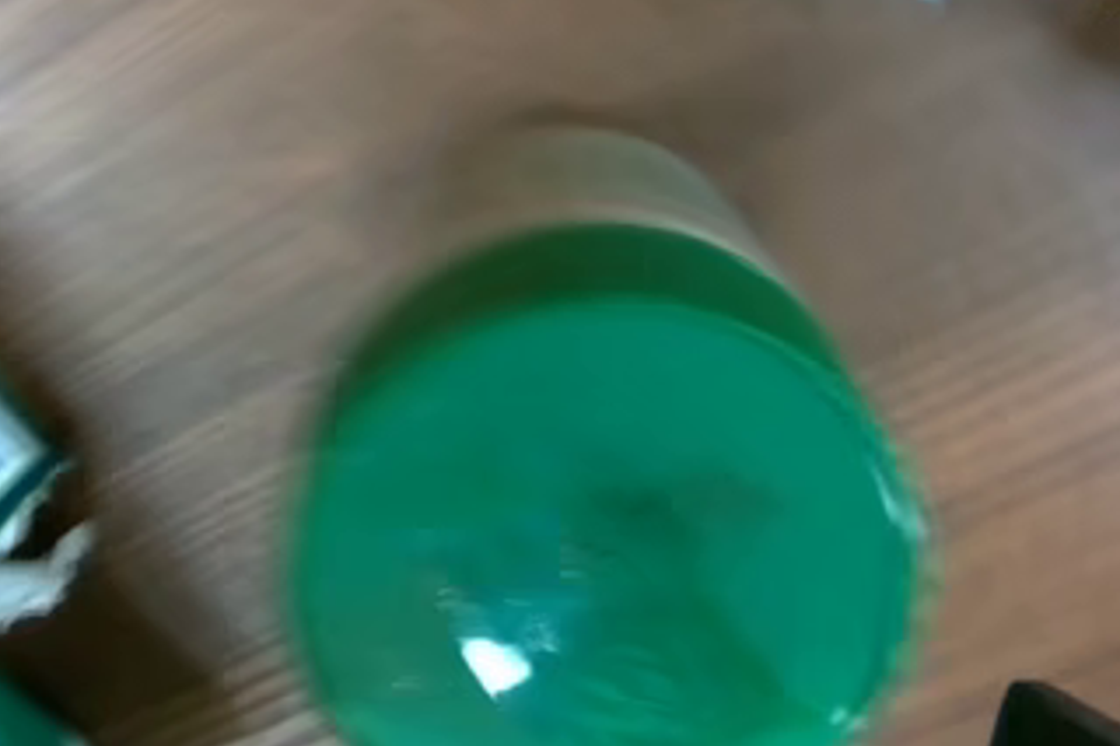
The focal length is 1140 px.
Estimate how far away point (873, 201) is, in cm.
18.3
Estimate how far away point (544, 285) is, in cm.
10.2
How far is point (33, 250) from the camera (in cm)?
19.2
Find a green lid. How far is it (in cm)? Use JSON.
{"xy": [607, 548], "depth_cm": 10.4}
